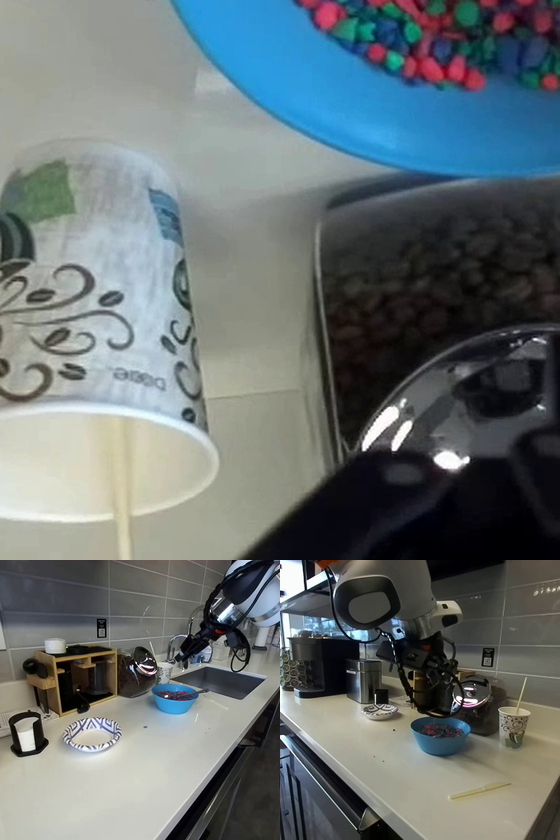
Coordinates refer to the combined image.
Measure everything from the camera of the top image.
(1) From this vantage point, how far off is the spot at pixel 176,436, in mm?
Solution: The distance between the lens and the spot at pixel 176,436 is 371 millimeters.
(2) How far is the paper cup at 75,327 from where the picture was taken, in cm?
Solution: From the viewpoint of this photo, the paper cup at 75,327 is 34.0 centimeters away.
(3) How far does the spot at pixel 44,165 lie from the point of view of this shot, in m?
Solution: Looking through the camera, the spot at pixel 44,165 is about 0.382 meters away.
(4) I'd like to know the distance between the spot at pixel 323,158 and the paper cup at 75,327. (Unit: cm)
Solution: In the real scene, the spot at pixel 323,158 and the paper cup at 75,327 are separated by 11.3 centimeters, point to point.
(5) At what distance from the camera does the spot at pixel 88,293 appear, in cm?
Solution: The spot at pixel 88,293 is at a depth of 34.9 centimeters.
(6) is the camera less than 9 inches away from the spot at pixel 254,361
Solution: No.
